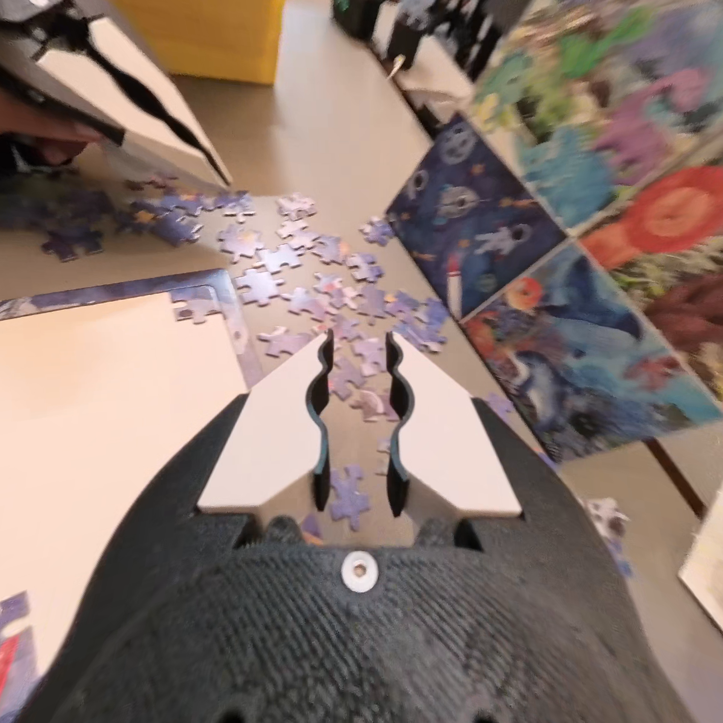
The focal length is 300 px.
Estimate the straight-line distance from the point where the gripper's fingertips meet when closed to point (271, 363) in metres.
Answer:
0.109

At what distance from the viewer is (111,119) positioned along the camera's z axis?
0.582 feet

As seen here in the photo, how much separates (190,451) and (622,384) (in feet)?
0.903

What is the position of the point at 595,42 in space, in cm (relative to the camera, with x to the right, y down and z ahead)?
(15.1, -20.6, 19.6)

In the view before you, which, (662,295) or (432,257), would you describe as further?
(432,257)

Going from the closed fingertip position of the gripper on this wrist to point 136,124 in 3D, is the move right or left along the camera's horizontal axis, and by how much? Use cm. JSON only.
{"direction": "left", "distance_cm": 13.8}

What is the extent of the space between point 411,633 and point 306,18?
0.721 metres

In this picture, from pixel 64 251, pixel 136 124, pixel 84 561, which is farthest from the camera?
pixel 64 251

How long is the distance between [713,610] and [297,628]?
391mm

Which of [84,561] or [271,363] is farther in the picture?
[271,363]

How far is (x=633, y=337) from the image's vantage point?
0.213 meters

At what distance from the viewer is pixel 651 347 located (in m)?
0.207

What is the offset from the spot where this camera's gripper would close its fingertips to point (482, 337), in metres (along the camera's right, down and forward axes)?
(0.115, -0.008, 0.134)

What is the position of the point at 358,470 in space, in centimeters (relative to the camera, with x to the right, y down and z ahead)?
(-0.2, 7.9, 21.9)

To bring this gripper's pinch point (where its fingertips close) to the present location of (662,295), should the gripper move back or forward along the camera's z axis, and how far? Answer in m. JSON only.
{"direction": "forward", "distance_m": 0.046}

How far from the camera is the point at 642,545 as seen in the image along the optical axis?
10.08 inches

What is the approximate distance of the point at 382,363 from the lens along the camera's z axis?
26.0 cm

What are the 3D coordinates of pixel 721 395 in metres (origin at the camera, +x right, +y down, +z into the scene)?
(0.224, 0.021, 0.189)

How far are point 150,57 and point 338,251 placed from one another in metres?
0.178

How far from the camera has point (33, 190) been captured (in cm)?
23.9

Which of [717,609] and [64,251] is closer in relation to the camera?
[64,251]

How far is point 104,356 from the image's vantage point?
0.205 meters

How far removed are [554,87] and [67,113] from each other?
0.308 m

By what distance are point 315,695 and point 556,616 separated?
36 millimetres

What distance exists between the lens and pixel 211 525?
60 mm

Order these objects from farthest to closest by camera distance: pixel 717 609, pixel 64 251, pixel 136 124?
pixel 717 609 → pixel 64 251 → pixel 136 124

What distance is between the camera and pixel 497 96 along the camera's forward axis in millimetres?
239
